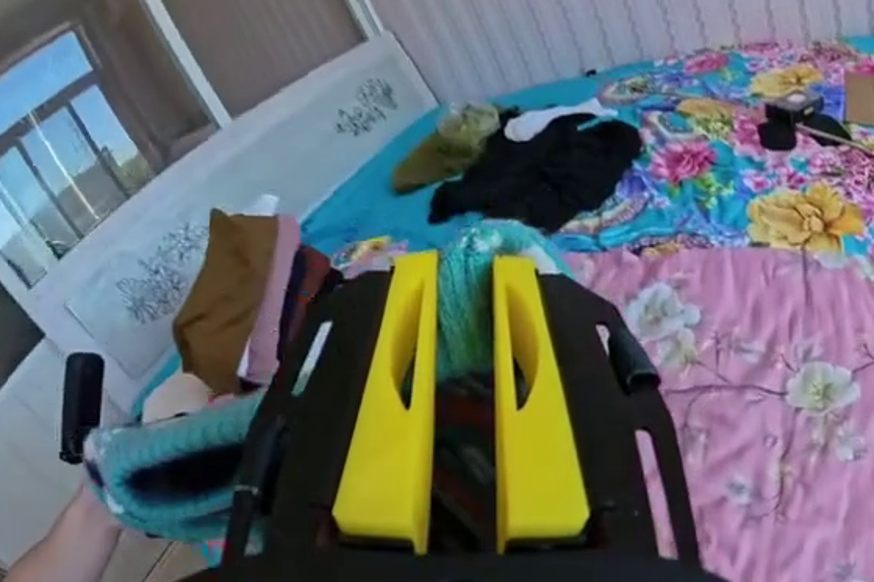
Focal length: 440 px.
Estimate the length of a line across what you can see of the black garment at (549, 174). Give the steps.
Actual size ≈ 59.6 cm
Opposite edges: (432, 199), (636, 157)
Apparent size = √((636 − 432)² + (199 − 157)²) = 208 px
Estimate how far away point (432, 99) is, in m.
2.232
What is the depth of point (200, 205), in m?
1.416
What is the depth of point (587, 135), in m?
1.187
